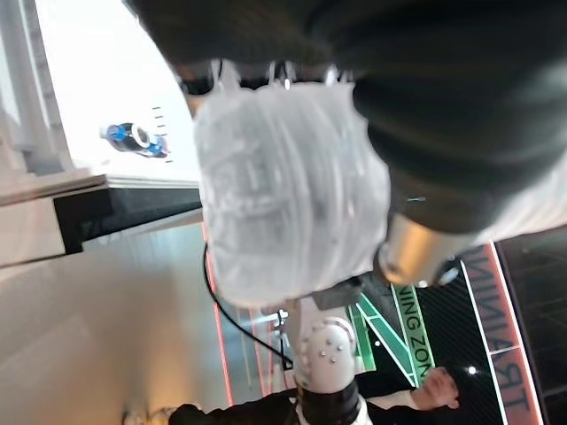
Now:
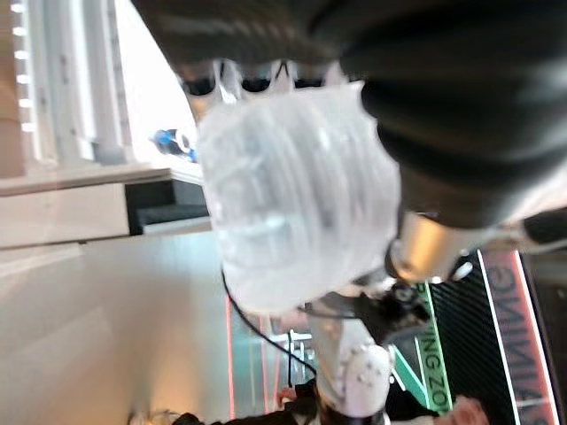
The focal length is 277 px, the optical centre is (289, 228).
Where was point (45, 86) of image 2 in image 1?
out of view
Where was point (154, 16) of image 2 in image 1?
on the gripper
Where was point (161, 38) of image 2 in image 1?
on the gripper
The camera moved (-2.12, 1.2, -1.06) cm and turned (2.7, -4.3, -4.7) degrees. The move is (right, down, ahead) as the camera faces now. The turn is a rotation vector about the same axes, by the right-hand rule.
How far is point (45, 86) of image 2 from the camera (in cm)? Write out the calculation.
In image 1: out of view, so can't triangulate
Estimated depth: about 34.0 cm
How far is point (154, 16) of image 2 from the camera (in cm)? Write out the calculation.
In image 1: it moves with the camera, so can't triangulate
Estimated depth: about 6.9 cm
